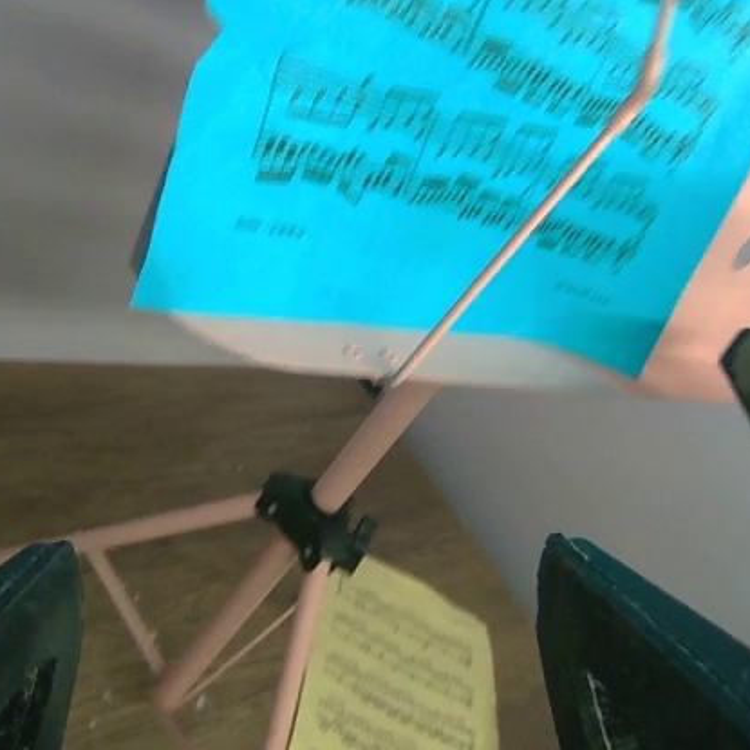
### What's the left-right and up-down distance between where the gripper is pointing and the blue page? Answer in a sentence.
Shift 30 millimetres to the right and 60 millimetres up.

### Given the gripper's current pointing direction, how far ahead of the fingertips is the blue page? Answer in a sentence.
I'd say 117 millimetres.

